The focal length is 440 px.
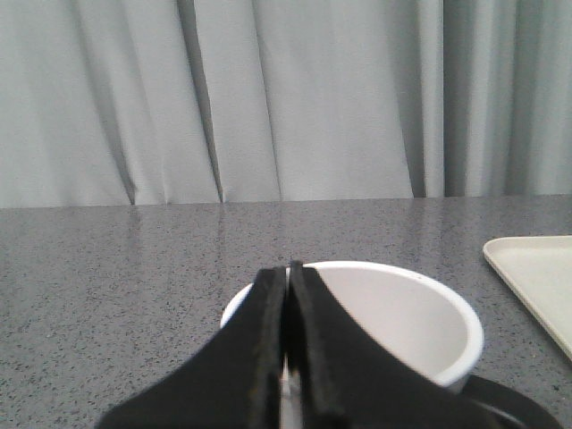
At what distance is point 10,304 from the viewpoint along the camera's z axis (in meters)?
0.382

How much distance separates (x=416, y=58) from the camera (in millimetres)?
595

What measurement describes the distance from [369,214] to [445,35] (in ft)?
0.853

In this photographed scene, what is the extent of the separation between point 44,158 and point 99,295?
368 millimetres

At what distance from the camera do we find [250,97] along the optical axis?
1.977ft

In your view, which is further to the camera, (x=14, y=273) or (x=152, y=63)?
(x=152, y=63)

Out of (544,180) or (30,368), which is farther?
(544,180)

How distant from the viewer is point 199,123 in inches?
24.85

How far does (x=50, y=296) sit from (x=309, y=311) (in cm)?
37.6

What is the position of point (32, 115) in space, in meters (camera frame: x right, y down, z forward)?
(-0.369, -0.114, 0.642)

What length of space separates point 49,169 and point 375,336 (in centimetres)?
61.8

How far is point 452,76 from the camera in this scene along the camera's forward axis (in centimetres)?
61.2

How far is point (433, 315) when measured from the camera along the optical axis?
0.597 feet

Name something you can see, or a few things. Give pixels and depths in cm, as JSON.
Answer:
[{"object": "white mug", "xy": [402, 316], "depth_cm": 19.8}, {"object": "plate", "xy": [536, 273], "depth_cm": 37.4}]

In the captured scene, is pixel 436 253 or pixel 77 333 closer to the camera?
pixel 77 333

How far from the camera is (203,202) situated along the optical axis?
662 mm

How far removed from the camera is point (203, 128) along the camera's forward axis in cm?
63.8

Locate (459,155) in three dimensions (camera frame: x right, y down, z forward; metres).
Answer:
(0.251, -0.056, 0.640)
